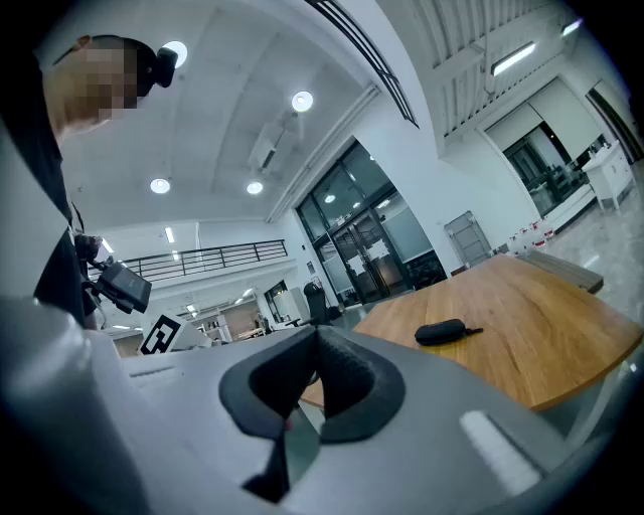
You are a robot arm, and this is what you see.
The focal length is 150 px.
depth margin the surface at (247, 167) over the case at (442, 331): 3.9 m.
farther from camera (the surface at (211, 166) vs the surface at (216, 221)): The surface at (216, 221).
the surface at (360, 144) z distance from camera: 3.7 m.
line length the surface at (299, 203) to the case at (442, 331): 5.7 m.
straight-line distance the surface at (360, 144) to the surface at (208, 212): 5.4 m.
viewer distance to the surface at (299, 203): 5.5 m.
the surface at (208, 212) distance to camera: 4.6 m.
the surface at (355, 299) z distance from camera: 4.6 m.
